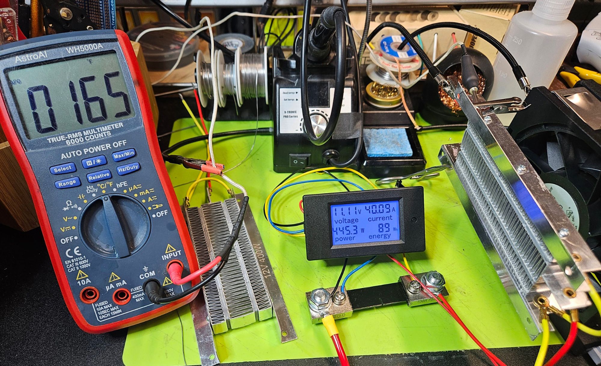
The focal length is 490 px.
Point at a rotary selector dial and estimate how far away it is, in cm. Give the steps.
Location: (114, 226)
Edge pixels: (81, 226), (149, 225)
Span in the image = sqrt((149 - 81)^2 + (226 - 225)^2) = 68 px
Real span ≈ 4.4 cm
Depth = focal length * real span / span in the image = 490 * 4.4 / 68 = 31.7 cm
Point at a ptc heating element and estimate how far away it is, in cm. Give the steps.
Location: (235, 276)
Edge pixels: (209, 202), (246, 324)
Span in the image = sqrt((246 - 209)^2 + (324 - 202)^2) = 127 px
Real span ≈ 8.6 cm
Depth = focal length * real span / span in the image = 490 * 8.6 / 127 = 33.2 cm
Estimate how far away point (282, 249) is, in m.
0.363
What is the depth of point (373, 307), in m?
0.328
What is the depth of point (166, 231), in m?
0.316
